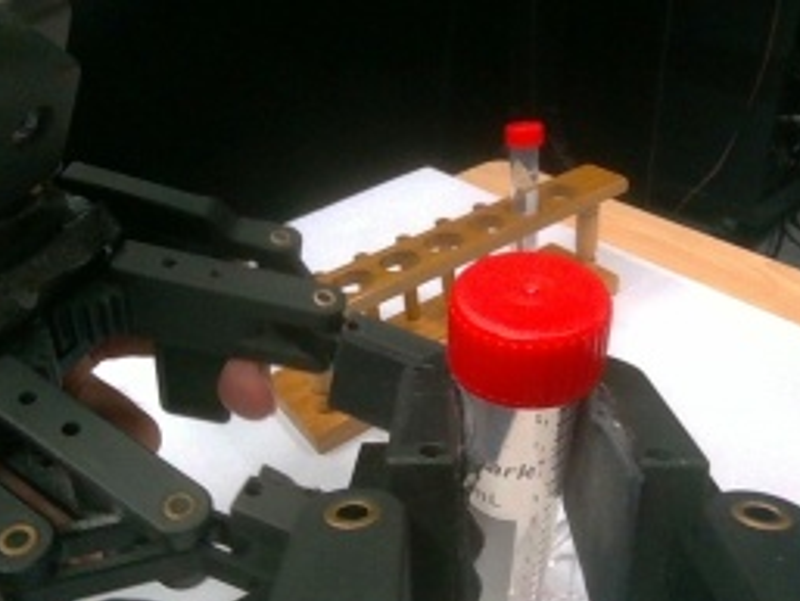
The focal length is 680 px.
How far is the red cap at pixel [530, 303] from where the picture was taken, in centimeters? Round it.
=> It's roughly 7 cm from the lens.
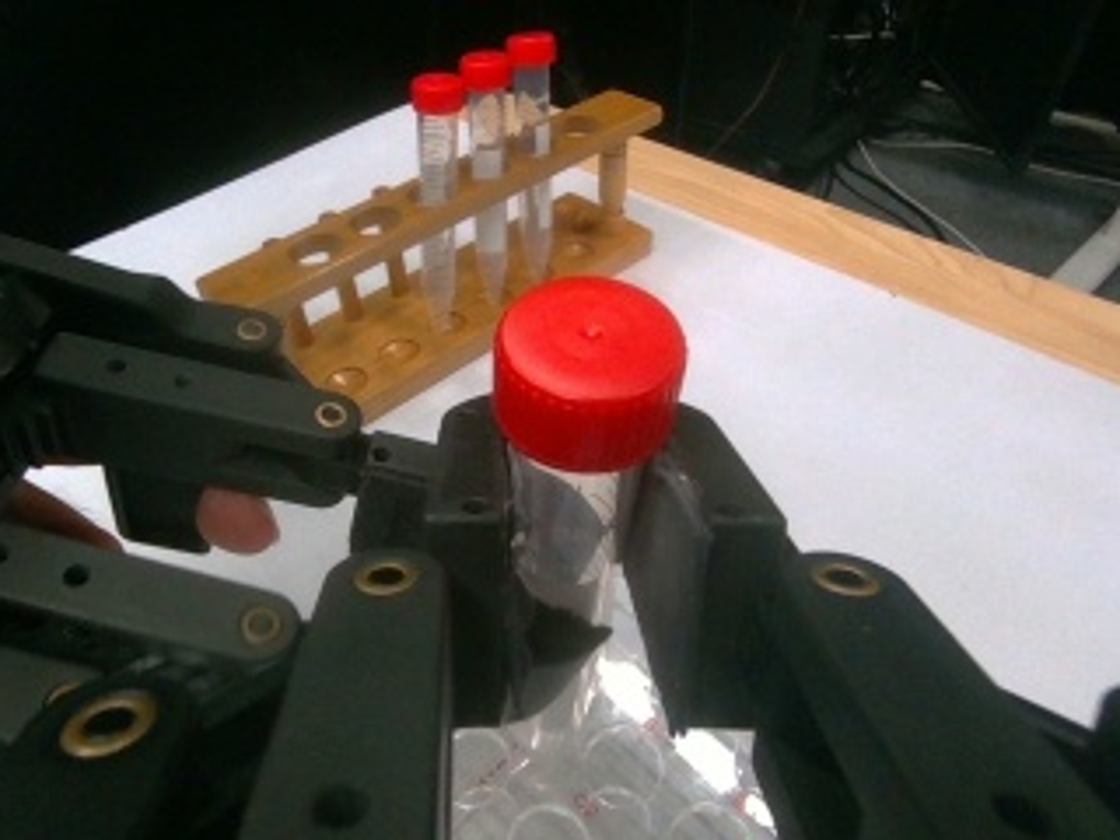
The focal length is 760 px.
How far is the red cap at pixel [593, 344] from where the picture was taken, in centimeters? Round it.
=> It's roughly 7 cm from the lens.
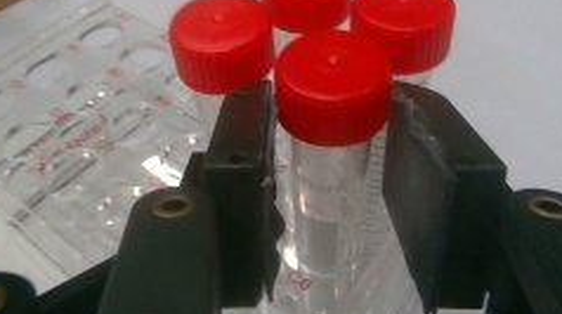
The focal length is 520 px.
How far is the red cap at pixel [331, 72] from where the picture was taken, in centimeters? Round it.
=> It's roughly 8 cm from the lens.
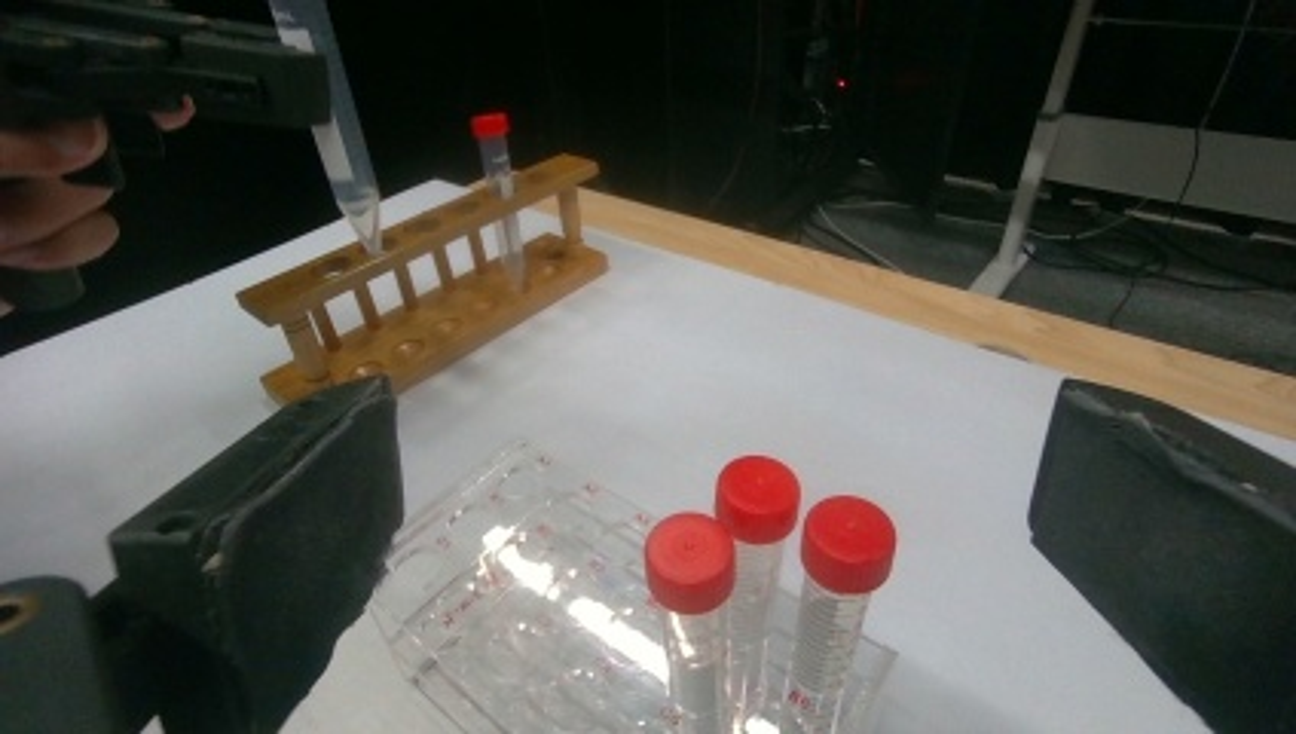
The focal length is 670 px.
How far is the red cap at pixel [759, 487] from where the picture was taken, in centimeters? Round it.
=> It's roughly 16 cm from the lens.
